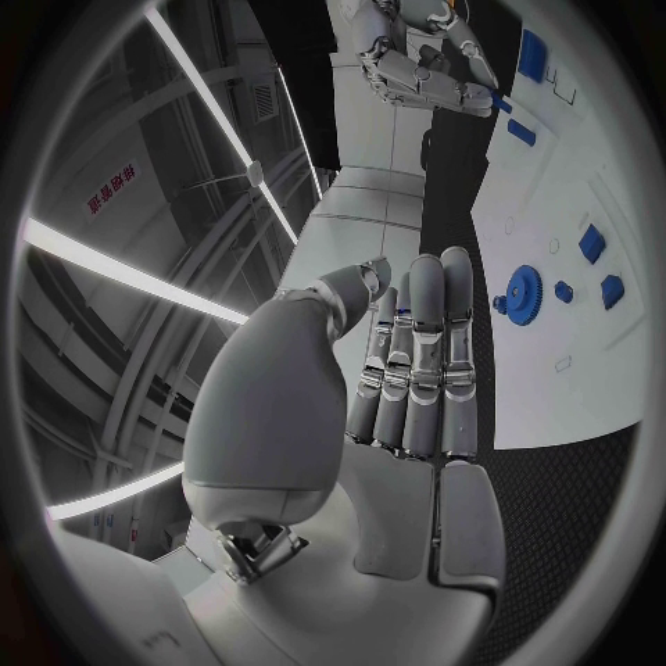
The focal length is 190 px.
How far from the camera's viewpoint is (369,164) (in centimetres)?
160.8

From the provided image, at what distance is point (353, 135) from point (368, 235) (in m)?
0.81

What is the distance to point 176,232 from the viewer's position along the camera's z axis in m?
1.64

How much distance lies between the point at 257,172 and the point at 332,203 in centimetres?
89.9

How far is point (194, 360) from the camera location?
6.456ft

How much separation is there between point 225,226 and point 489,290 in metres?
2.39

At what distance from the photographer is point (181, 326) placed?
1751 millimetres

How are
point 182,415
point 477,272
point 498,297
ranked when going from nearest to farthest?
1. point 498,297
2. point 477,272
3. point 182,415

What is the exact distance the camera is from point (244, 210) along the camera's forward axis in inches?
81.87

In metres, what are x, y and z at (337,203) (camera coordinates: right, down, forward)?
(0.016, -1.218, 2.025)

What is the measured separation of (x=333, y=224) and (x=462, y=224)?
1692 millimetres

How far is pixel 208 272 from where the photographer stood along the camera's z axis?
1803 mm

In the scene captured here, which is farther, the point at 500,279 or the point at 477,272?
the point at 477,272

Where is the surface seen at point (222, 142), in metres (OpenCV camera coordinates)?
(-1.627, -2.175, 1.872)

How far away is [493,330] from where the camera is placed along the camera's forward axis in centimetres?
23.2

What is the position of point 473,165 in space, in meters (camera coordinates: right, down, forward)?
(0.322, -0.313, 0.307)

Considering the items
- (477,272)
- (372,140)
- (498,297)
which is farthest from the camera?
(372,140)

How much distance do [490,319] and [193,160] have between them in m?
3.38

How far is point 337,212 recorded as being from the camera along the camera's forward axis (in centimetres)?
195.2

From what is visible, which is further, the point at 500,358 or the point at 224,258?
the point at 224,258

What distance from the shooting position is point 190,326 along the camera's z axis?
1879mm

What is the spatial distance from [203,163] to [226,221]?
1.02 meters

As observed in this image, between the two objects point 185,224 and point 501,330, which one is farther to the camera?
point 185,224
